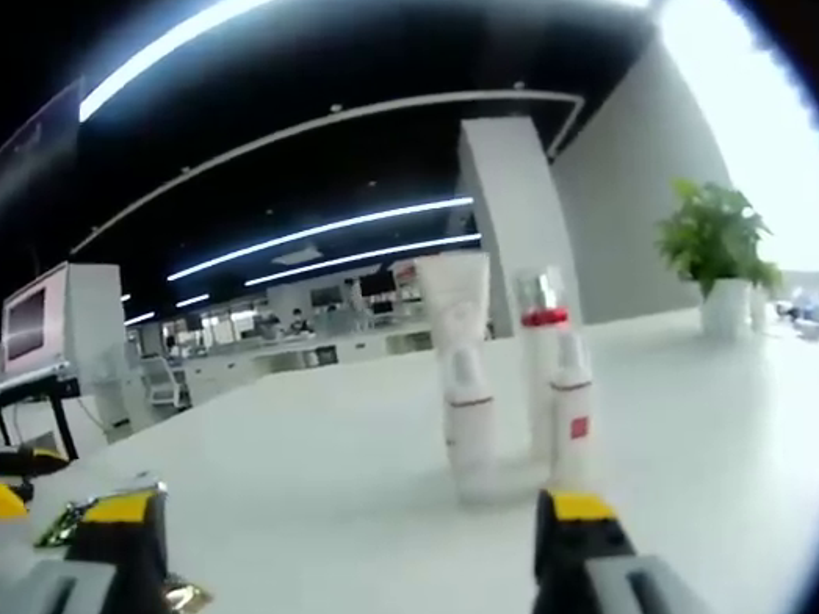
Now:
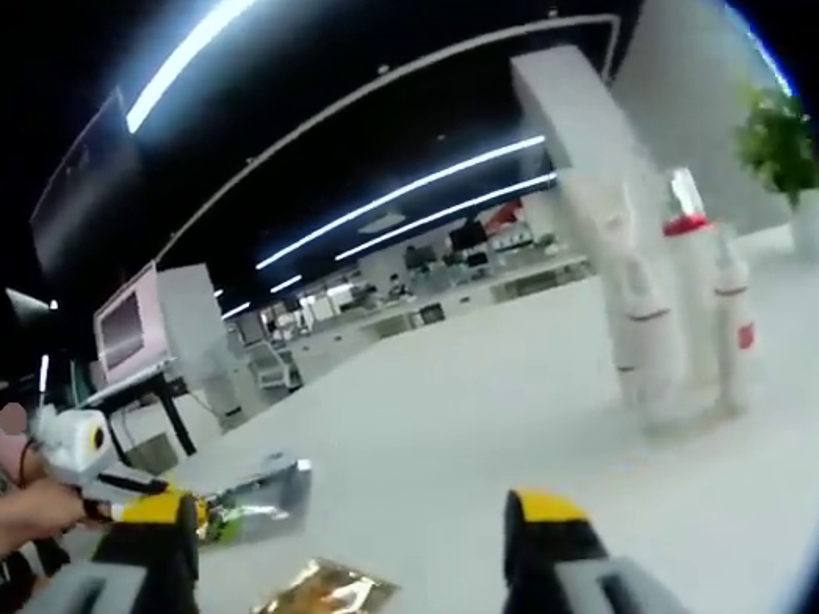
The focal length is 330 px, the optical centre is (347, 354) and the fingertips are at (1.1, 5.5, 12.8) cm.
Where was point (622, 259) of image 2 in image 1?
[454, 349]
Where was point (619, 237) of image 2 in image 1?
[461, 327]
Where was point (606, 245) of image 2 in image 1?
[446, 333]
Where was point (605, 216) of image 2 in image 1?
[453, 306]
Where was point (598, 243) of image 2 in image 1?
[441, 330]
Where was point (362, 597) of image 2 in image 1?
[184, 600]
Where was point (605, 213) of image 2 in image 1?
[454, 303]
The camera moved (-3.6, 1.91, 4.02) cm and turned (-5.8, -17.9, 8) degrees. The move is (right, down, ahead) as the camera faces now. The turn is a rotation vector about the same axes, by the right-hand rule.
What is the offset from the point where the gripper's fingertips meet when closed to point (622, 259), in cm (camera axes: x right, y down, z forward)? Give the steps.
Match in image 1: (454, 349)
Lens distortion: too large to triangulate
Depth ~ 15.7 cm
Right of the camera ~ 18.6 cm
Down from the camera ~ -6.4 cm
From the fingertips = (right, down, depth) - fingertips = (18.6, -6.4, 15.7) - (1.1, 5.5, 12.8) = (17.5, -11.9, 2.9) cm
Between the fingers? no
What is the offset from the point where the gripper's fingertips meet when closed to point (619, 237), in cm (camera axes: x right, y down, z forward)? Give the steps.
Match in image 1: (461, 327)
Lens distortion: too large to triangulate
Depth ~ 15.6 cm
Right of the camera ~ 18.6 cm
Down from the camera ~ -8.0 cm
From the fingertips = (right, down, depth) - fingertips = (18.6, -8.0, 15.6) - (1.1, 5.5, 12.8) = (17.5, -13.5, 2.8) cm
Between the fingers? no
